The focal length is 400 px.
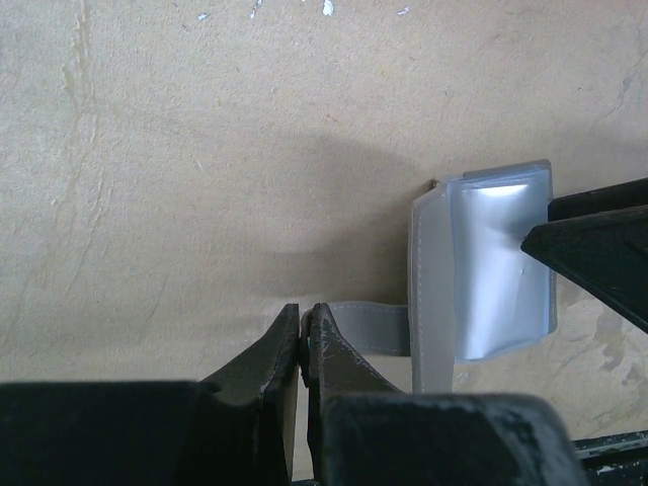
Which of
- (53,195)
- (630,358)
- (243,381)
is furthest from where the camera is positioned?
(630,358)

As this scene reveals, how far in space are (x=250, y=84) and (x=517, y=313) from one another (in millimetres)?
170

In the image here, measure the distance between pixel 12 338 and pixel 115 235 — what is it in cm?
5.6

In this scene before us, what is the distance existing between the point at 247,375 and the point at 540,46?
224mm

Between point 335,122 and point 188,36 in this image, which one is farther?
point 335,122

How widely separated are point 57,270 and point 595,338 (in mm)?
310

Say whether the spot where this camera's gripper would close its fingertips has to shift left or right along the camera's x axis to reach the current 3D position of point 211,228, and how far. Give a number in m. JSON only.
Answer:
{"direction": "left", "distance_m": 0.043}

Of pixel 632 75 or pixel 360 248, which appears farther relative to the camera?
pixel 632 75

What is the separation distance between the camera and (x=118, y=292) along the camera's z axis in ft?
0.530

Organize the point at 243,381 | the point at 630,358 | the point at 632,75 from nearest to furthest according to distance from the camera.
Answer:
1. the point at 243,381
2. the point at 632,75
3. the point at 630,358

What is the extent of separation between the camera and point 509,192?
0.190 m

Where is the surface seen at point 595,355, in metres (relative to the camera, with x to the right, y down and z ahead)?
(0.181, 0.074, 0.264)

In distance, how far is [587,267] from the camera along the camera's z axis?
0.503 feet

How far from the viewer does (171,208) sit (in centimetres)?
16.3

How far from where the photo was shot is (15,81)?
13.9cm

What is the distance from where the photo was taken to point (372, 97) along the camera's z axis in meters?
0.183

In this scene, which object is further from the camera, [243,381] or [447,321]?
[447,321]

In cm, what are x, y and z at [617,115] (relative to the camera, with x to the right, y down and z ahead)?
(17.2, -7.8, 23.3)

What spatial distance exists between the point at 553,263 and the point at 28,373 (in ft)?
0.715

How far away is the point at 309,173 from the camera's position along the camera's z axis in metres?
0.179

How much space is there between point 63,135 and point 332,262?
0.121 m

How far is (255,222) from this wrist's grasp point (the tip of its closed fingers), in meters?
0.051

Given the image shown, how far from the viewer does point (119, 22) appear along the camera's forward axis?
0.146m

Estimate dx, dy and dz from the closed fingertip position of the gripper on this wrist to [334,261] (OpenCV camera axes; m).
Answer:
(0.011, -0.017, 0.042)

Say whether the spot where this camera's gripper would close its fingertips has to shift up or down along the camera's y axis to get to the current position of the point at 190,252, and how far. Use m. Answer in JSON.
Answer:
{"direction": "up", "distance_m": 0.022}

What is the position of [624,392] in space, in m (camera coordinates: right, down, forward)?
(0.213, 0.105, 0.280)

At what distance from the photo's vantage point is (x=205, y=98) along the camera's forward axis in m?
0.160
